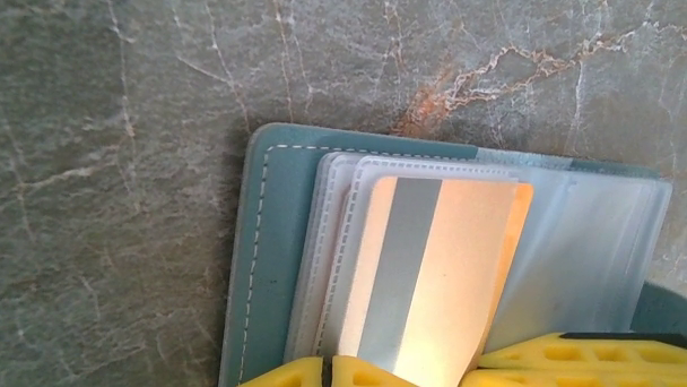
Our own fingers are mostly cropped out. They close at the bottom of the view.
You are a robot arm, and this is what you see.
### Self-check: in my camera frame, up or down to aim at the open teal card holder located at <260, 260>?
up

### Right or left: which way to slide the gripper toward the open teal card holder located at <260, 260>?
left

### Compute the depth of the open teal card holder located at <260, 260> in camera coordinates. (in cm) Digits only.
8.5

